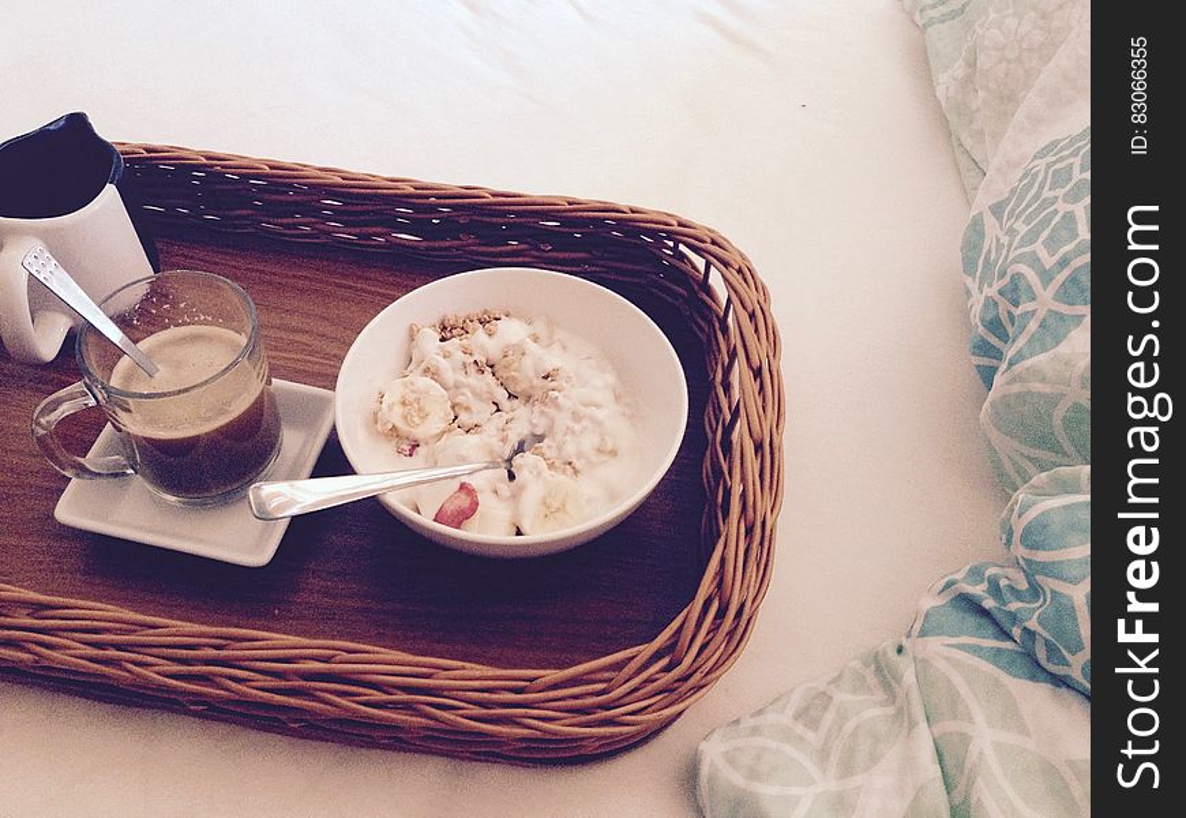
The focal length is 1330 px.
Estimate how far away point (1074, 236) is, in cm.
62.8
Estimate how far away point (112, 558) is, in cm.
57.6
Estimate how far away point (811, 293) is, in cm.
74.5
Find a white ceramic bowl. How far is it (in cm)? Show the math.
Pixel: (521, 300)
Edges: (336, 390), (685, 382)
Span in pixels = √((685 − 336)² + (390 − 382)²) = 349 px
True span ≈ 16.3 cm
Depth = focal length × true span / span in pixels = 1330 × 16.3 / 349 = 62.1 cm
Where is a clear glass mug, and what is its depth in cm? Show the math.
Pixel: (183, 398)
Edges: (147, 486), (210, 273)
Span in pixels = √((210 − 147)² + (486 − 273)²) = 222 px
True span ≈ 9.6 cm
Depth = focal length × true span / span in pixels = 1330 × 9.6 / 222 = 57.5 cm
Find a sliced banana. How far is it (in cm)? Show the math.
Pixel: (413, 409)
Edges: (379, 405), (451, 413)
Span in pixels = √((451 − 379)² + (413 − 405)²) = 72 px
True span ≈ 3.3 cm
Depth = focal length × true span / span in pixels = 1330 × 3.3 / 72 = 61.0 cm
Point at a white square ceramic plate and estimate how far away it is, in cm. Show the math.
Pixel: (214, 521)
Edges: (64, 524), (323, 445)
Span in pixels = √((323 − 64)² + (524 − 445)²) = 271 px
True span ≈ 11.8 cm
Depth = focal length × true span / span in pixels = 1330 × 11.8 / 271 = 57.9 cm
